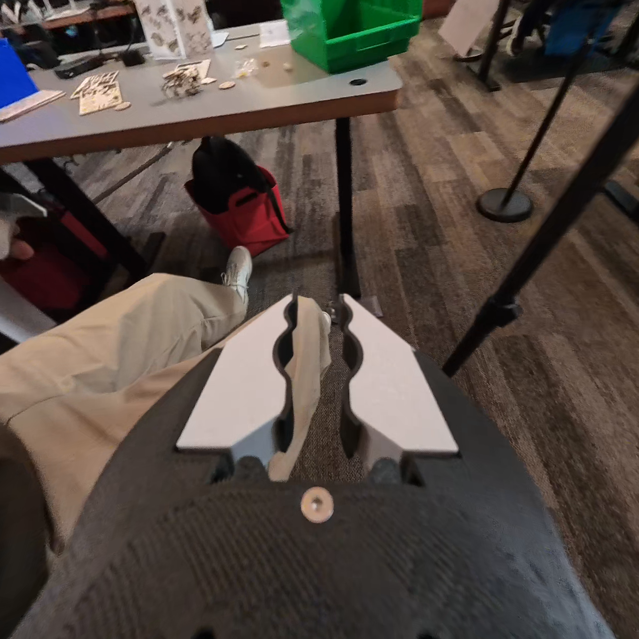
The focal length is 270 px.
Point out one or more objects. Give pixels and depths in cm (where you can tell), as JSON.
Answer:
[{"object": "black stand pole", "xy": [539, 256], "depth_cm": 29.5}, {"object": "grey table", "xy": [311, 93], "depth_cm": 51.1}, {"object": "green bin", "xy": [352, 31]}, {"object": "part-built wooden model", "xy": [181, 81], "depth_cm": 55.7}, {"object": "blue box", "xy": [12, 74], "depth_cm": 65.6}]

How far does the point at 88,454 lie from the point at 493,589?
14.04 inches

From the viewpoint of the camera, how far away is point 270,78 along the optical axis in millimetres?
588

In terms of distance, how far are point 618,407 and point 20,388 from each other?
133.5cm

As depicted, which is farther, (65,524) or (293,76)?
(293,76)

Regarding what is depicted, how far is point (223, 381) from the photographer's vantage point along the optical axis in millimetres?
81

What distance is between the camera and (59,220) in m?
1.14

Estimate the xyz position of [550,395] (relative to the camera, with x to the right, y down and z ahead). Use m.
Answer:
(0.730, 0.241, 0.845)

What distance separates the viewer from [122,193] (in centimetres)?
183.6

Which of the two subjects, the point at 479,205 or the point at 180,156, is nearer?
the point at 479,205

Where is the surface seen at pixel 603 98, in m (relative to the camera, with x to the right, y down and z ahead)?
(1.910, -1.485, 1.801)

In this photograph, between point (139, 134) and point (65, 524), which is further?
point (139, 134)

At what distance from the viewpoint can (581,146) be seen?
60.56 inches

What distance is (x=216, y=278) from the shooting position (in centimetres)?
129.4

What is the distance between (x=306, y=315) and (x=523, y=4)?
14.147ft

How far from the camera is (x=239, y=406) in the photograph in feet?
0.24

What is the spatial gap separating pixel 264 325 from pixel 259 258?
1.30 metres

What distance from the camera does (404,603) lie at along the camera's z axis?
0.04 meters
